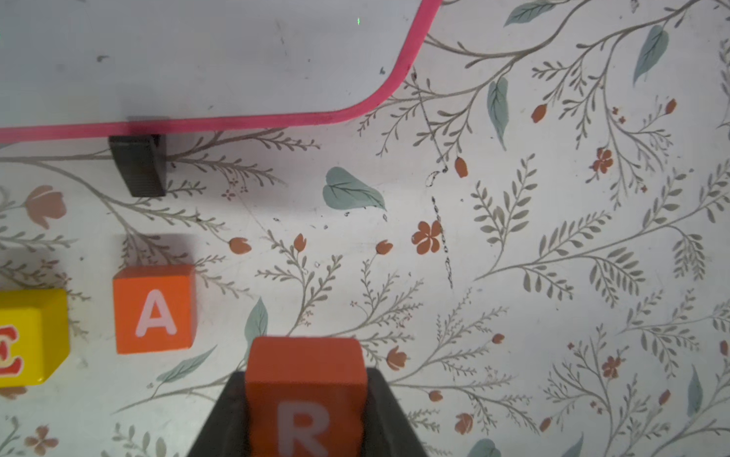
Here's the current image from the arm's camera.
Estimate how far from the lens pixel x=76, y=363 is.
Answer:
about 5.3 in
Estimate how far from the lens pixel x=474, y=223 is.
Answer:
about 7.3 in
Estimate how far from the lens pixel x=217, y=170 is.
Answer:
about 5.5 in
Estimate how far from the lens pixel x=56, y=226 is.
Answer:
about 4.8 in
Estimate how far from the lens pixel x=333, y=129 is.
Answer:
about 6.1 in
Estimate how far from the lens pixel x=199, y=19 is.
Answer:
about 3.4 in
